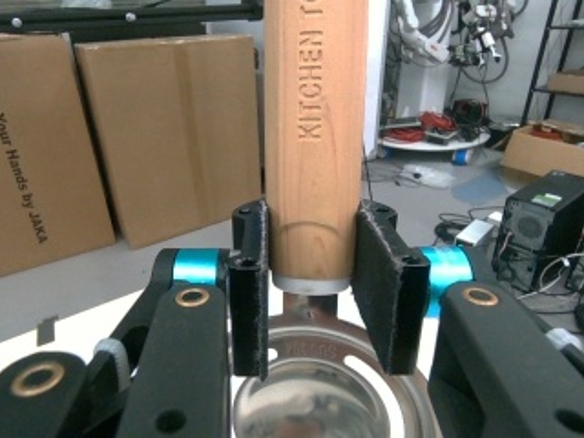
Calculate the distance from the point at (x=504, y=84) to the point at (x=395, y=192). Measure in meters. They're about 1.422 m apart.
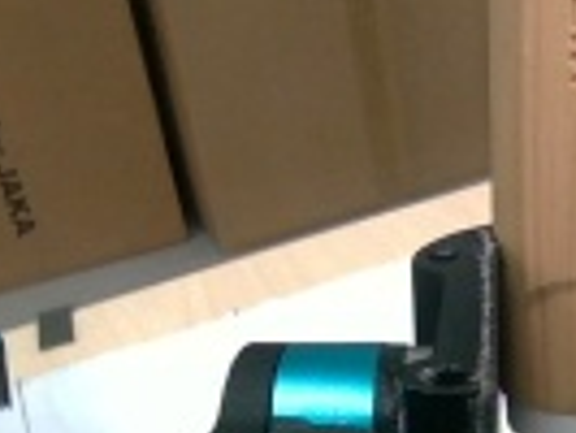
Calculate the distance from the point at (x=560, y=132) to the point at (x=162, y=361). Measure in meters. They're about 0.482 m apart.
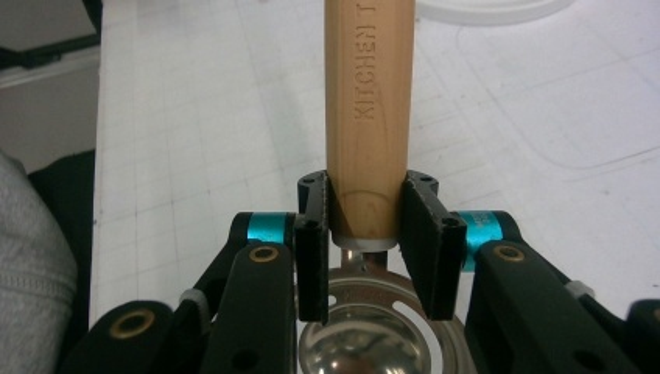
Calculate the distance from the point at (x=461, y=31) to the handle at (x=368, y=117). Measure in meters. They're about 0.226 m apart.
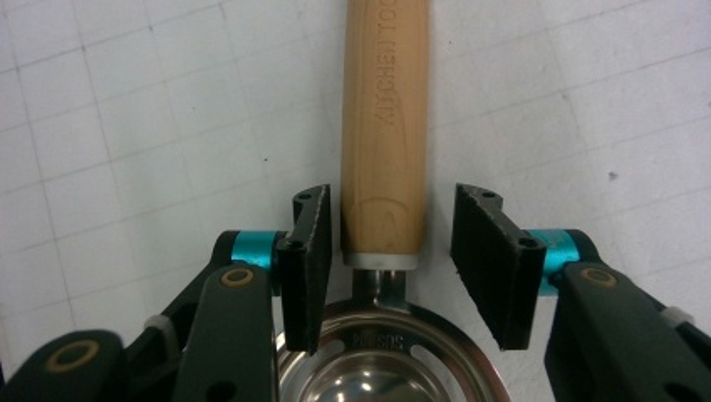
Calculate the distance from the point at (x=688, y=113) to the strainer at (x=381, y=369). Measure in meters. They're about 0.116 m apart.
